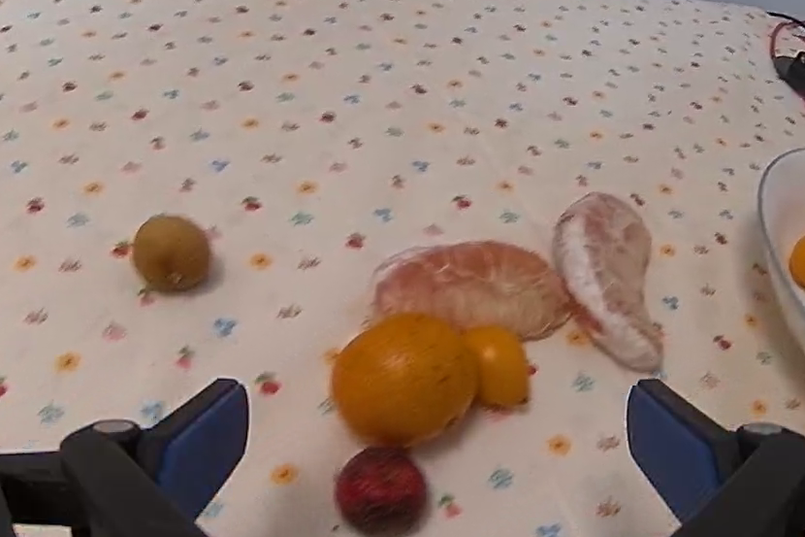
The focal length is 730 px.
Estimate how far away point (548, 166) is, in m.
0.346
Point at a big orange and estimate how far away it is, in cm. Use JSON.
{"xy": [403, 378], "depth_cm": 19.4}
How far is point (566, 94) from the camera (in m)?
0.406
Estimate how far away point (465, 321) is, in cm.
24.7
